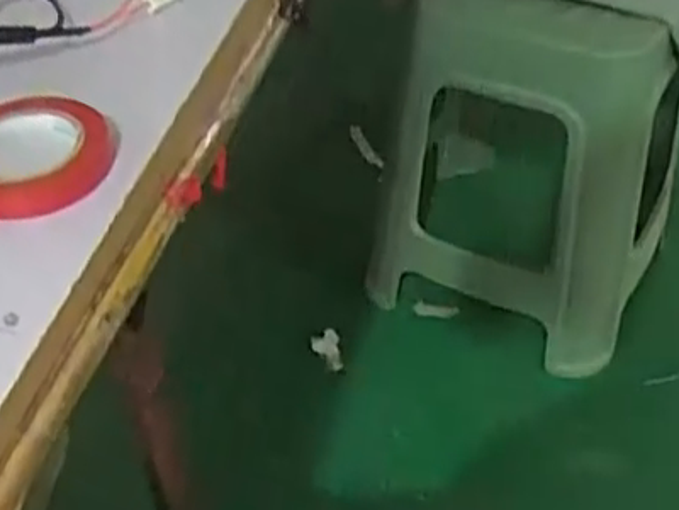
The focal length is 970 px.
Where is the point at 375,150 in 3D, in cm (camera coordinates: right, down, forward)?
(5.9, -16.8, 155.7)

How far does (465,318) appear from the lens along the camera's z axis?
4.440ft

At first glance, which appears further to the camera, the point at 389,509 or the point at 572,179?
the point at 389,509

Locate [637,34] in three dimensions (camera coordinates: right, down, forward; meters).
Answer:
(0.326, -0.241, 1.068)

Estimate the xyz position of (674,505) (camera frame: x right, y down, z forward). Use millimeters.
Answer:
(442, 330, 1288)

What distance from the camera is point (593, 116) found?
110.7cm

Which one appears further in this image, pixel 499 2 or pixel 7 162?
pixel 499 2

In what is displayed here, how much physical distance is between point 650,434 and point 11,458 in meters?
1.104

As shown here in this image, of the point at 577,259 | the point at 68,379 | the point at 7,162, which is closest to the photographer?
the point at 68,379

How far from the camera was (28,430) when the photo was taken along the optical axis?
0.296 meters

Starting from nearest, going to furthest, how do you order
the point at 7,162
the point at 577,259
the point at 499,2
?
the point at 7,162
the point at 499,2
the point at 577,259

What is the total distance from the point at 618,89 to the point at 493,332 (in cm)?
40.8

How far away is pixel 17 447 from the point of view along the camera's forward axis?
0.958 feet

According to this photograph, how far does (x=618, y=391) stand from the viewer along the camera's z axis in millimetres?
1234

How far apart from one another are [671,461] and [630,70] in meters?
0.522

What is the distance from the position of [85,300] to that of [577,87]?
844mm

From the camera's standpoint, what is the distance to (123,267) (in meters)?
0.343

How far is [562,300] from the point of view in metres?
1.284

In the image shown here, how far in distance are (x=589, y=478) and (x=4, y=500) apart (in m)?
1.097

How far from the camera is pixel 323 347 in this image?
4.388 ft

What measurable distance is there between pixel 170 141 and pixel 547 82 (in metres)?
0.759

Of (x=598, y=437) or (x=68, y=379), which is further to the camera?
(x=598, y=437)

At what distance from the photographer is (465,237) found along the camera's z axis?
172.5 centimetres
